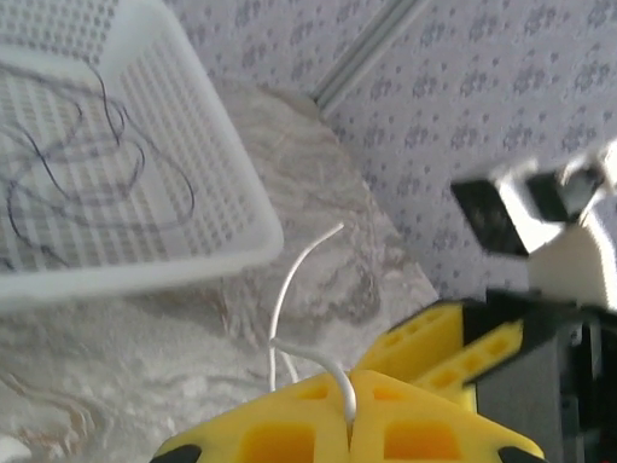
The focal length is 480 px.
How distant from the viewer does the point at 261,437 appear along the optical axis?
0.073 meters

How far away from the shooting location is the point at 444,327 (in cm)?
21.6

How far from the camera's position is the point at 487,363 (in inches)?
6.41

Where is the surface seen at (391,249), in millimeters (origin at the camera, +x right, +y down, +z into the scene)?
(129, 28, 725)

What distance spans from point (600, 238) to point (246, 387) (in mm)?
326

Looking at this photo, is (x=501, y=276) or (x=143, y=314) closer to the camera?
(x=143, y=314)

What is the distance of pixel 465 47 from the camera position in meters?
0.742

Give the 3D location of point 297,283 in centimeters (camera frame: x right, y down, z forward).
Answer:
(-1.2, 5.9, 55.1)

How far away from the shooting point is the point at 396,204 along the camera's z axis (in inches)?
33.46

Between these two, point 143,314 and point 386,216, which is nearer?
point 143,314

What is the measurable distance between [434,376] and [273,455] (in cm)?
11.1

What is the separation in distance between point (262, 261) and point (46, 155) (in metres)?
0.223

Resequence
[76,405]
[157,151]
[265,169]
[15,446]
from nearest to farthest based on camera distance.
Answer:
[15,446] < [76,405] < [157,151] < [265,169]

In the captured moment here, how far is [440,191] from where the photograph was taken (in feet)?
2.601

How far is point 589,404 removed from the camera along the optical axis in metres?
0.169

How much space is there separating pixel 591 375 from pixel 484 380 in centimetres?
4.7

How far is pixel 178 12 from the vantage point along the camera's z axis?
0.615 m

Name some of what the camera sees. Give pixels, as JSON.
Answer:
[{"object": "thin white cable", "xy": [306, 352]}]
